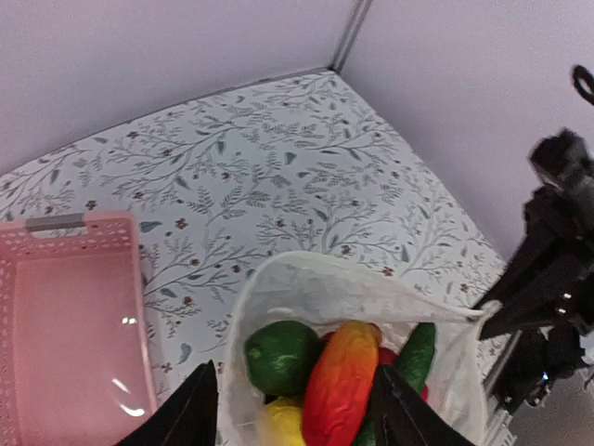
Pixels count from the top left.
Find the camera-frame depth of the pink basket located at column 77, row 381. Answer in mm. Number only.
279
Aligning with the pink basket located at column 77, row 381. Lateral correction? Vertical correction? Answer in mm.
left 257, then down 206
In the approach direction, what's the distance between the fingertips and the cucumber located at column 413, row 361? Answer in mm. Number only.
93
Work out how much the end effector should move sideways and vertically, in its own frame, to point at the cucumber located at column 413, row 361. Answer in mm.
right 96, then down 115
